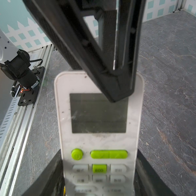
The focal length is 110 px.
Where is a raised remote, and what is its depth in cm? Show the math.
Pixel: (98, 141)
Opposite edges: (59, 133), (139, 133)
Span in pixels = 139 - 59 = 80 px
Physical span: about 5.4 cm
Distance from the camera = focal length * physical span / span in pixels = 110 * 5.4 / 80 = 7.4 cm
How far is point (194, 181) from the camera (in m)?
0.200
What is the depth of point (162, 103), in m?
0.296
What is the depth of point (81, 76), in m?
0.063
